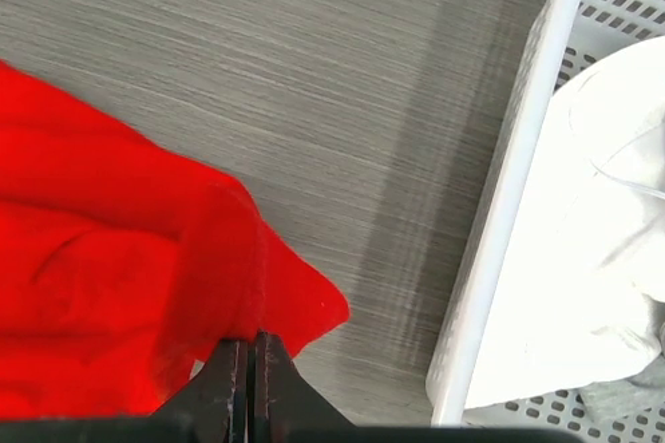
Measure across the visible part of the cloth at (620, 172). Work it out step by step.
Physical size ≈ 22.4 cm
Edges: (561, 389), (658, 38)
Size in pixels = √((658 - 561)² + (389 - 38)²) = 364 px
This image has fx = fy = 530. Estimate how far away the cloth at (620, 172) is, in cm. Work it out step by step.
Distance = focal length × physical size / size in pixels = 530 × 22.4 / 364 = 32.6 cm
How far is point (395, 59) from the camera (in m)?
0.351
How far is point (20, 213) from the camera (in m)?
0.305
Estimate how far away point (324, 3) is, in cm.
34.7
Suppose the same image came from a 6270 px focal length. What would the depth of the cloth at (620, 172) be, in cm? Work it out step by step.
Distance = focal length × physical size / size in pixels = 6270 × 22.4 / 364 = 385.8 cm
